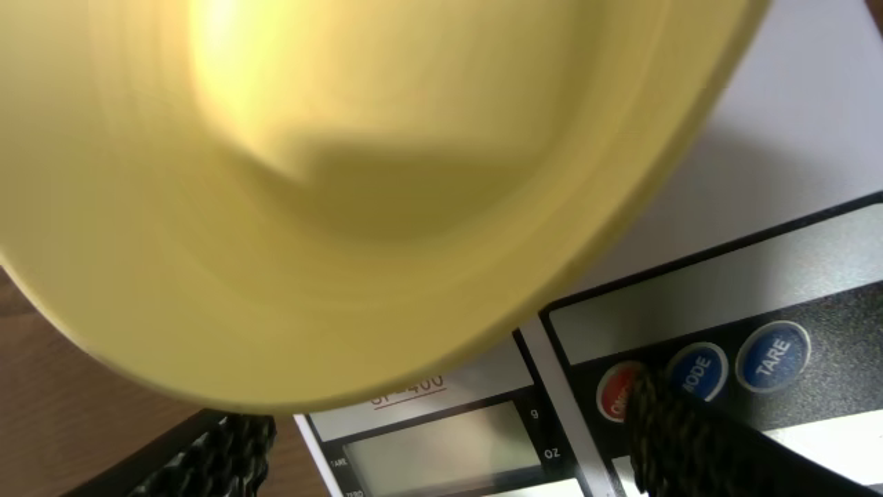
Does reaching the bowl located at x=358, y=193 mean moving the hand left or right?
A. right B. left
B.

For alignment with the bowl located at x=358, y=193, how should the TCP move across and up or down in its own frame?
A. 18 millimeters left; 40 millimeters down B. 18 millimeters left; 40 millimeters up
B.

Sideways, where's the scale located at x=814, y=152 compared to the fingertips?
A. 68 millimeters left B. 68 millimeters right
B.

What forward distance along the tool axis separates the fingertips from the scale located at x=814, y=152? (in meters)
0.009 meters.

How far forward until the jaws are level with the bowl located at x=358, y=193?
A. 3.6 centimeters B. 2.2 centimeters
B.

